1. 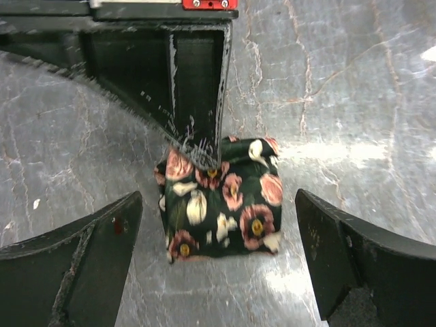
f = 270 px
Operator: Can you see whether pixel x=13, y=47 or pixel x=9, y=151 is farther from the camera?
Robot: pixel x=9, y=151
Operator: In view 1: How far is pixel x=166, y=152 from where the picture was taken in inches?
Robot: 8.4 inches
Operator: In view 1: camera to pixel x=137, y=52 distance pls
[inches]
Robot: 4.4 inches
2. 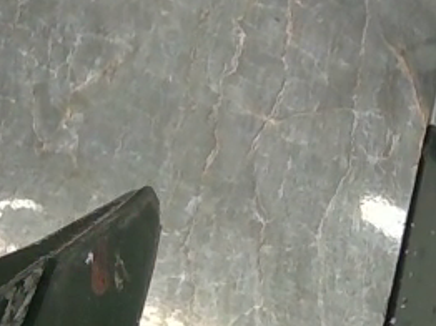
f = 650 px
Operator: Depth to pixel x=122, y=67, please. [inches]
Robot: 15.7 inches
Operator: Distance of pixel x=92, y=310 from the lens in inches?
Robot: 4.7 inches
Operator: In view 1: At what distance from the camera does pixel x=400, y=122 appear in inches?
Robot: 8.3 inches
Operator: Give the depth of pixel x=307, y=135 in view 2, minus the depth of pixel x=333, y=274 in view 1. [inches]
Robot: 14.1 inches
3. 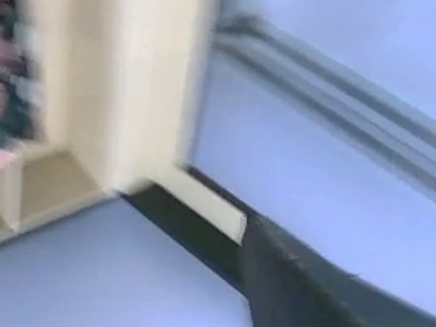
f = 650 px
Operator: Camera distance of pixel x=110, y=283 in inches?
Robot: 13.8 inches
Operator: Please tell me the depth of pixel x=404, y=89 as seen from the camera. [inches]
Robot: 16.1 inches
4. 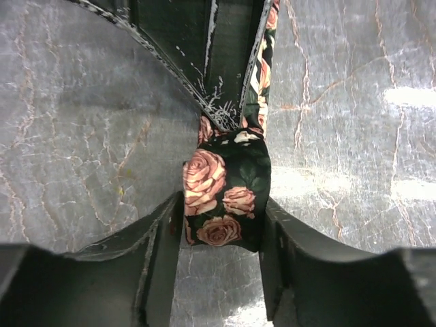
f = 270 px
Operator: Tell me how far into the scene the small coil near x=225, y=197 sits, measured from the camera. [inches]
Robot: 4.8 inches
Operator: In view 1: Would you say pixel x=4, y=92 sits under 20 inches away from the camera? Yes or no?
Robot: yes
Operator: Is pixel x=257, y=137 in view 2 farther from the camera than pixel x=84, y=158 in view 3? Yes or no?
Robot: yes
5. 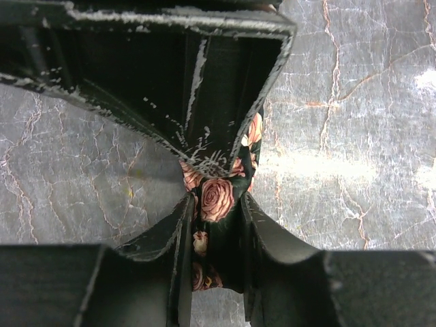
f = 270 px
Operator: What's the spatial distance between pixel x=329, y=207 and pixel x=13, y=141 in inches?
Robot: 7.5 inches
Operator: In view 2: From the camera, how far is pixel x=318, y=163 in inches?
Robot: 18.0 inches
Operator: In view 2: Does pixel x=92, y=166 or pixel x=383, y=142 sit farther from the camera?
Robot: pixel x=383, y=142
